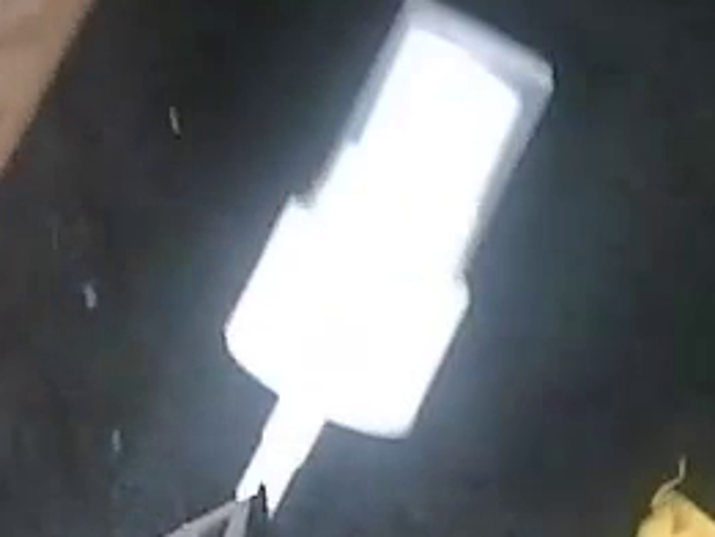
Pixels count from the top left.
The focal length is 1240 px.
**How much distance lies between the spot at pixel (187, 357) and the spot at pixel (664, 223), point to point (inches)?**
I'd say 2.5 in.

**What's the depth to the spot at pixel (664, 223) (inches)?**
Estimated at 6.0 in.

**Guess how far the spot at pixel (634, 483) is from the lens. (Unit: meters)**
I'd say 0.160 m.

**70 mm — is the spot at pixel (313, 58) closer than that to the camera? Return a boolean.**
false

